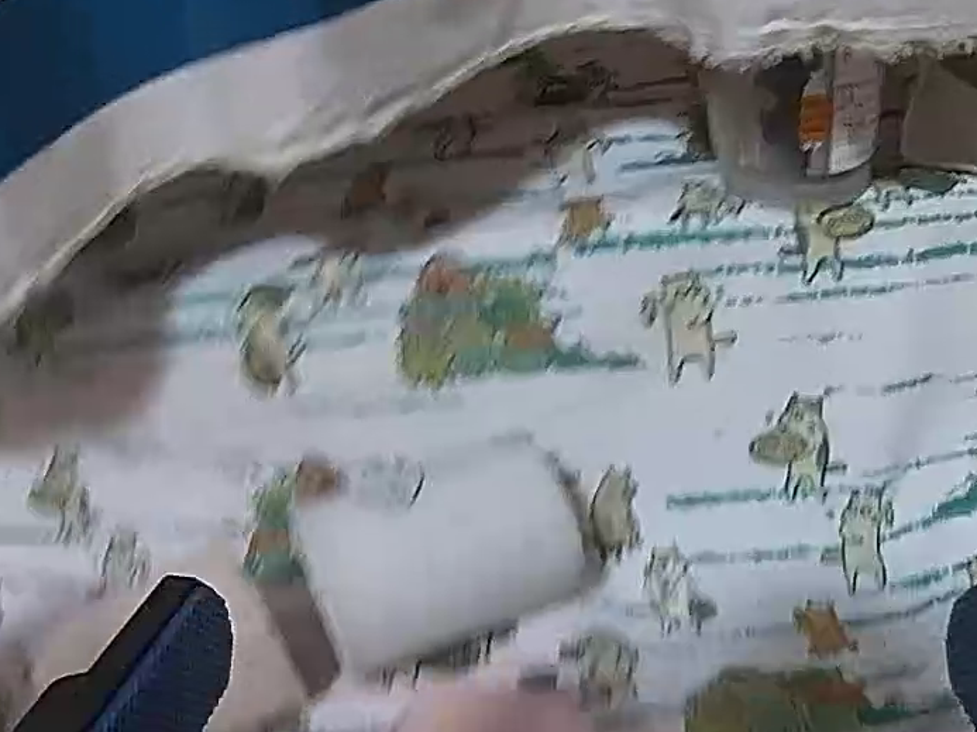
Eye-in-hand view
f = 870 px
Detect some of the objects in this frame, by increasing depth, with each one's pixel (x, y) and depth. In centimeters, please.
- white cylindrical roll: [491, 538]; 34.0 cm
- clear plastic jar: [794, 129]; 35.2 cm

